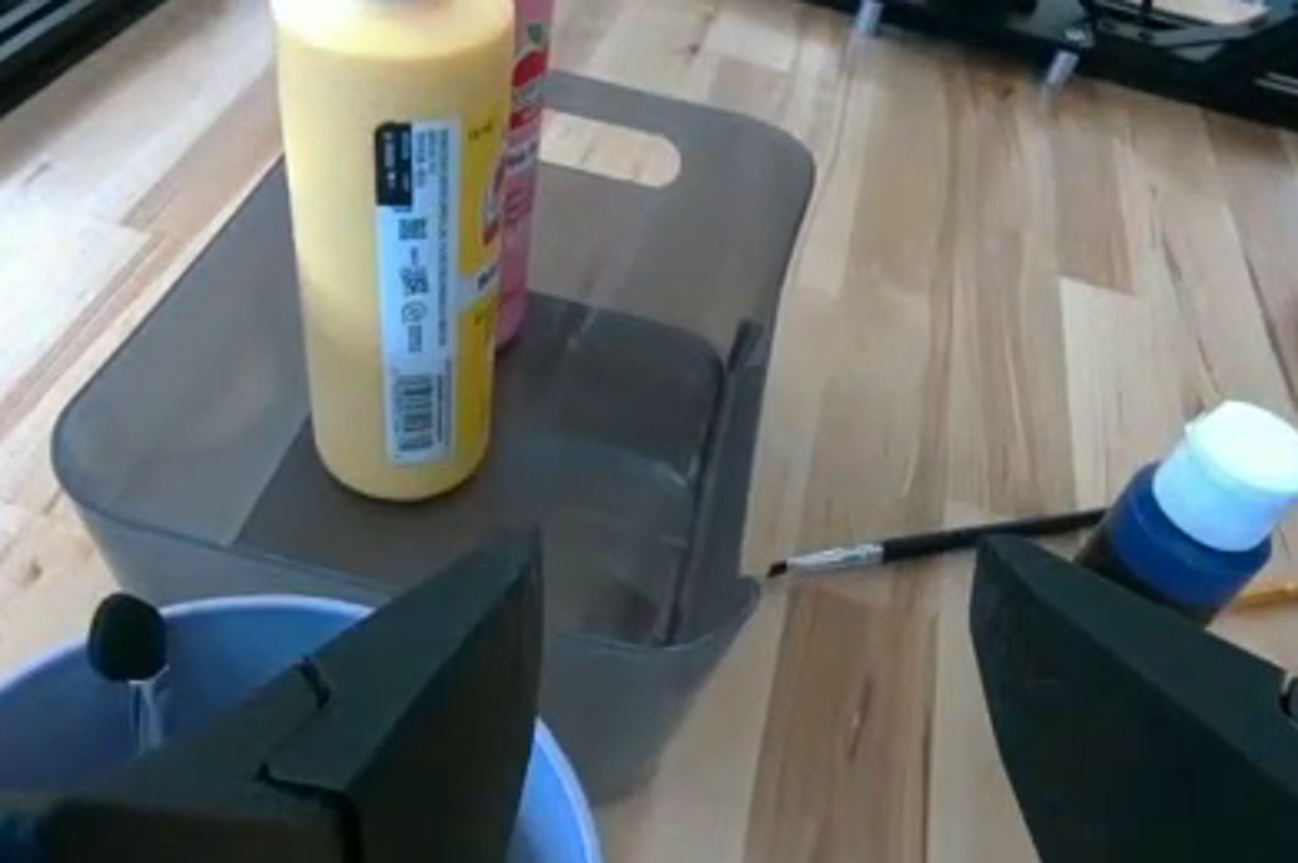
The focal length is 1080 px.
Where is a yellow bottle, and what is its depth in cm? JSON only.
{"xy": [390, 18], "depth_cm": 21.2}
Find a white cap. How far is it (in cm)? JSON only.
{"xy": [1239, 469], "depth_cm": 22.9}
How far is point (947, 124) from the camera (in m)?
0.527
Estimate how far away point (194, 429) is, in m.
0.296
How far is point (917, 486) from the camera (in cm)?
34.9
